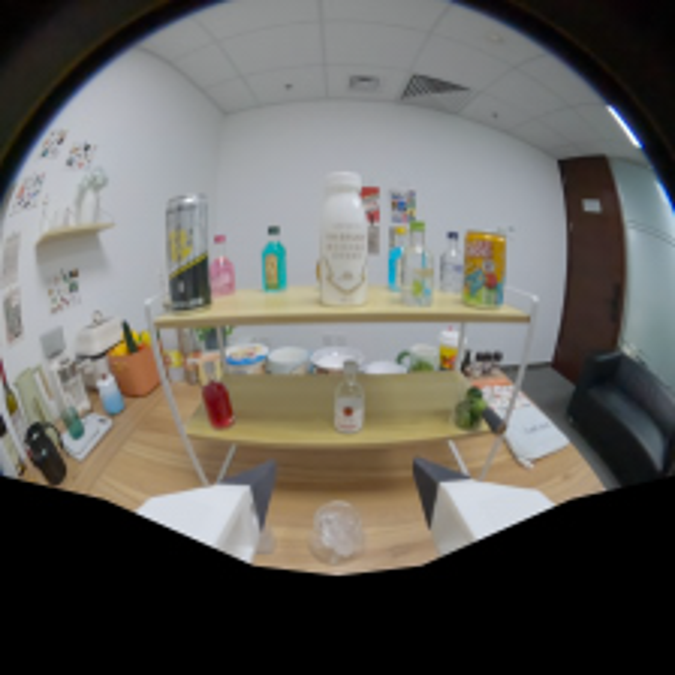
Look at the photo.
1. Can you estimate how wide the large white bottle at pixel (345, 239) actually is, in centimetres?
4.7 centimetres
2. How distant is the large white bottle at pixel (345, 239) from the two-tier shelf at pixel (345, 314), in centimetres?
7.8 centimetres
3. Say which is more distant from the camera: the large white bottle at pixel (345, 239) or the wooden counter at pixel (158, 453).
The wooden counter
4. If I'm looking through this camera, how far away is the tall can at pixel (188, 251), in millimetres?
254 millimetres
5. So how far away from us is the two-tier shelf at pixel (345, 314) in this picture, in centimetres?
26.5 centimetres
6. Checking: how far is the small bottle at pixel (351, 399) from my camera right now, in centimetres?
31.9 centimetres
